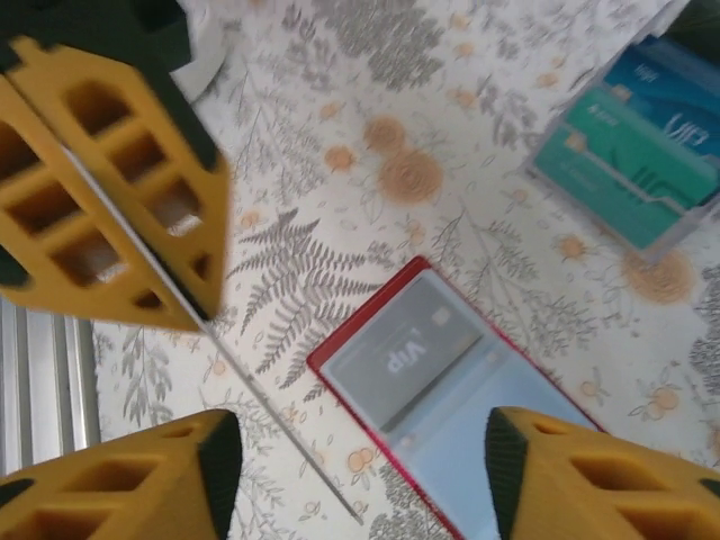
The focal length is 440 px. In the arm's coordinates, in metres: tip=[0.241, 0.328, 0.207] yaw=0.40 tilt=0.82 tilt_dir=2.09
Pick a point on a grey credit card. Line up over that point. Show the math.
Grey credit card: pixel (407, 354)
Where the gripper would land: (402, 432)
Error right in the picture ≈ 0.005 m
Error up in the picture ≈ 0.046 m
Picture right, in the arm's axes = (cos(yaw), sin(yaw)) = (cos(0.40), sin(0.40)) = (0.921, 0.389)
Picture up, in the arm's axes = (-sin(yaw), cos(yaw)) = (-0.389, 0.921)
Move = error right × picture right + error up × picture up = 0.005 × (0.921, 0.389) + 0.046 × (-0.389, 0.921) = (-0.013, 0.044) m
Target = tip + move = (0.241, 0.328) + (-0.013, 0.044) = (0.228, 0.372) m
Distance to move = √((-0.013)² + 0.044²) = 0.046 m
Lined up already (within 0.02 m)? 0.046 ≥ 0.02, so no
